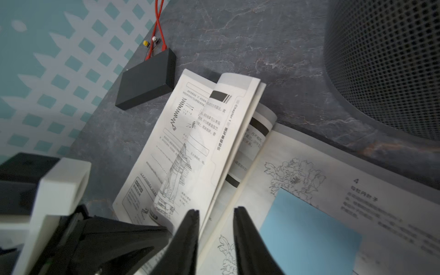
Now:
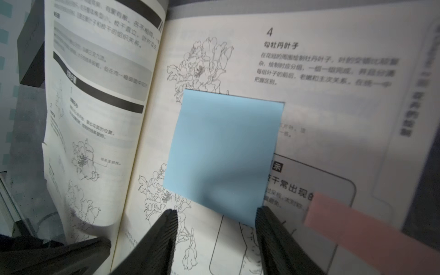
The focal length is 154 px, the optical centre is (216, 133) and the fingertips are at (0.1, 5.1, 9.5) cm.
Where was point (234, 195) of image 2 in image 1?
out of view
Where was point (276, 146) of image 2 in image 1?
[354, 265]
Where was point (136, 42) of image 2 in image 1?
[249, 143]
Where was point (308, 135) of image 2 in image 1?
[382, 267]
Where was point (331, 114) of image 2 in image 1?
[401, 260]
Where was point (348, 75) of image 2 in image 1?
[415, 239]
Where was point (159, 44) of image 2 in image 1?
[262, 144]
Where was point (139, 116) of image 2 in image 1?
[234, 189]
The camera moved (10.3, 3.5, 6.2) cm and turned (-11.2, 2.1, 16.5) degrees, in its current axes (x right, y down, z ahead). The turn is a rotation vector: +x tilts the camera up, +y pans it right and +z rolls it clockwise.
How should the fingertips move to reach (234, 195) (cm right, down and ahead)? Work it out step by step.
In image 1: out of view, so can't triangulate
Estimated depth: about 10.6 cm
Right of the camera: about 1.2 cm
Down from the camera: about 4.0 cm
Offset = (right, down, depth) - fingertips = (1.2, 4.0, 10.6) - (0.1, 5.1, 9.5) = (1.1, -1.1, 1.1) cm
Is that point where the fingertips would close? maybe
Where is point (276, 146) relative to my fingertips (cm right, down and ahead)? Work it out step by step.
In image 1: (354, 265)
Lens distortion: small
With the camera's turn undone = (354, 265) rotated by (11.2, -2.1, -16.5) degrees = (354, 181)
Disparity in x = 354 - 276 = 78 px
Pixels from centre = 354 - 216 = 138 px
Depth = (focal length * move right - pixels from centre * move ahead) / disparity = (154 * 10.3 - 138 * 6.2) / 78 = (1586.2 - 855.6) / 78 = 730.6 / 78 = 9.4 cm
Right of the camera = (x - centre x) * depth / focal length = (276 - 216) * 9.4 / 154 = 3.7 cm
Down from the camera = (y - centre y) * depth / focal length = (146 - 133) * 9.4 / 154 = 0.8 cm
Offset = (right, down, depth) - fingertips = (3.7, 0.8, 9.4) - (0.1, 5.1, 9.5) = (3.6, -4.3, -0.1) cm
Is that point where the fingertips would close? no
